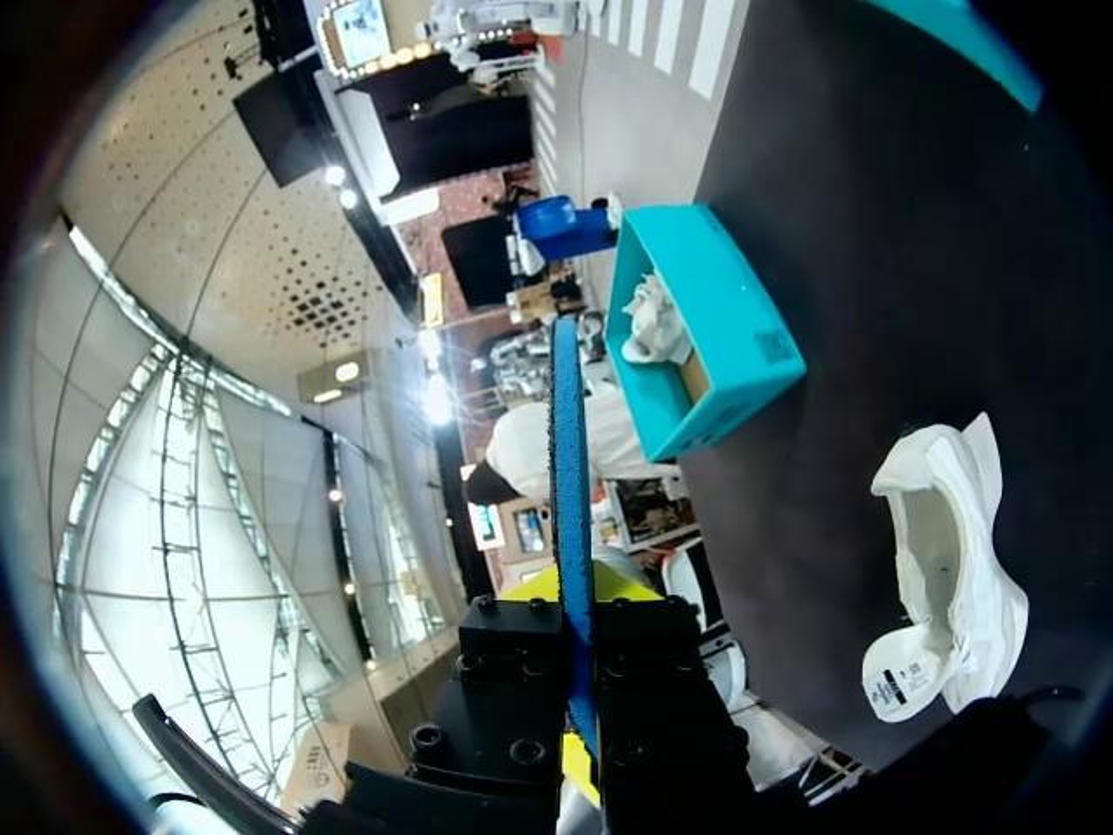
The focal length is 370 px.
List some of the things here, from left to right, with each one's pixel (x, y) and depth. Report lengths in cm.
1. blue plastic bin: [553, 225], 269.8 cm
2. teal box: [746, 348], 38.1 cm

